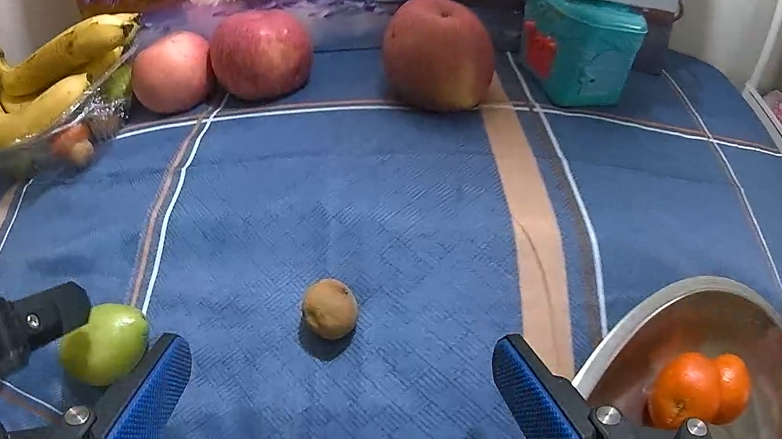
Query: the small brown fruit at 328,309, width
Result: 0.023m
